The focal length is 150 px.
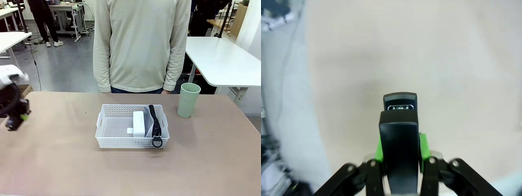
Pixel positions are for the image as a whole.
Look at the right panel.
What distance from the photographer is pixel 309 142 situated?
1.11m

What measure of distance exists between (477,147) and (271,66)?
57.10 inches

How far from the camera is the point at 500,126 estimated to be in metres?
0.28

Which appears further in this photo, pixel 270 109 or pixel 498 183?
pixel 270 109

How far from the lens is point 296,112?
104.4cm

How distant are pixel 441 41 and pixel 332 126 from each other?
25.2cm

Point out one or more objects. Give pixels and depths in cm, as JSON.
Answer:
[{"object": "black stapler", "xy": [399, 123], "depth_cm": 10.7}]

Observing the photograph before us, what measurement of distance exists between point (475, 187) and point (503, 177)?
16.79 inches

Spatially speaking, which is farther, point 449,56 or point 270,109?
point 270,109

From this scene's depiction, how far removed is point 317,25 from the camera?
0.21m

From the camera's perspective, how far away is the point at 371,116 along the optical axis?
0.26m

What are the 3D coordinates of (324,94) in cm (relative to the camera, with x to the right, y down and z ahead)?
(-12.7, -2.1, 24.6)

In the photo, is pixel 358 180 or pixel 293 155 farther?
pixel 293 155

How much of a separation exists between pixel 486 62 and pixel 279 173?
182.9 centimetres

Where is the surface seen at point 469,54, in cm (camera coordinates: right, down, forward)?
(13.6, -9.2, 23.1)

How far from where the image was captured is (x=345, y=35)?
21.7 cm

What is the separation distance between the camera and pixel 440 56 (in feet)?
0.76

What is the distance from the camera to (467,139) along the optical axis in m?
0.28
